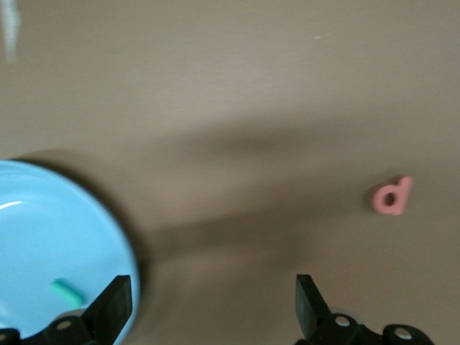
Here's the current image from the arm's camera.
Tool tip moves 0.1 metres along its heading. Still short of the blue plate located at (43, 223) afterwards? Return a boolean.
false
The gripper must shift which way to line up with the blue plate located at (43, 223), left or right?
left
